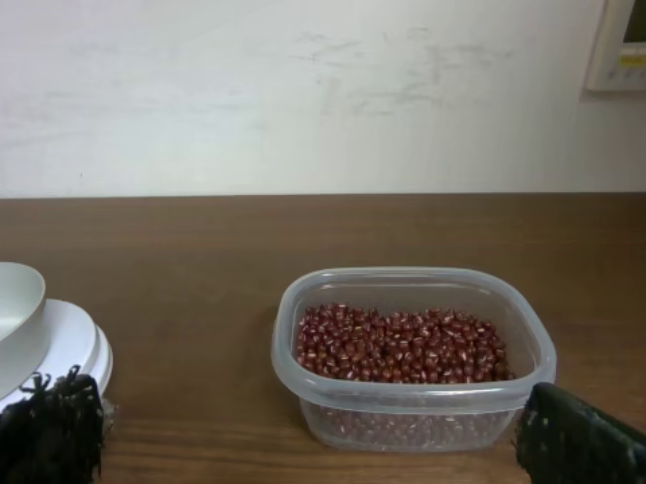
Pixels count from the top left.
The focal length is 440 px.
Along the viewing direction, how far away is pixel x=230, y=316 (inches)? 15.3
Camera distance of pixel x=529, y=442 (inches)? 3.7
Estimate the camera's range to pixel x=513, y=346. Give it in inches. 11.0
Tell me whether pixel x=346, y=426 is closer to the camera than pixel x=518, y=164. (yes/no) Yes.
